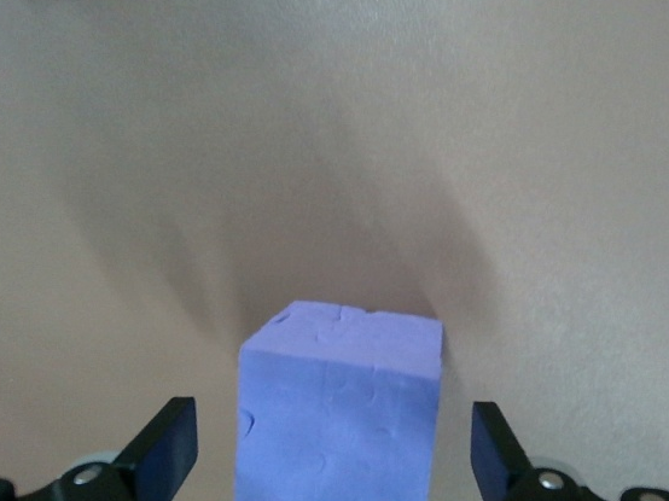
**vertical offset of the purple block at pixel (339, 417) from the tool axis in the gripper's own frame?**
up by 16 millimeters

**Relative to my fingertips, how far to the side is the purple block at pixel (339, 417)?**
right by 3 millimeters

